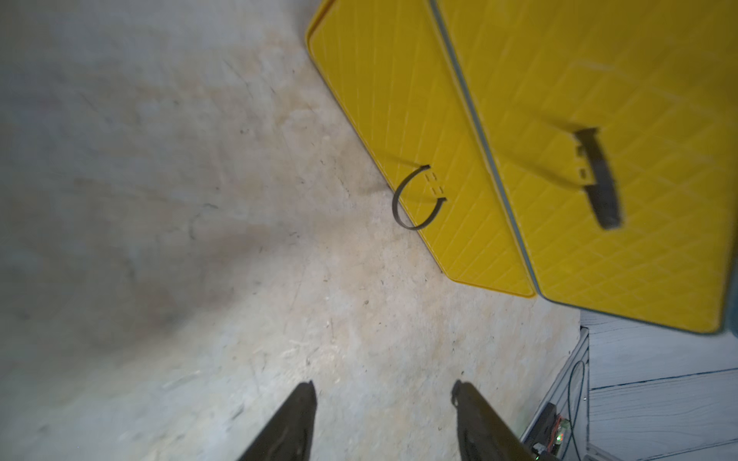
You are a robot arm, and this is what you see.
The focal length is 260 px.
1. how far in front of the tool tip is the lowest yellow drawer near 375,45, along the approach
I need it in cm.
7.4 cm
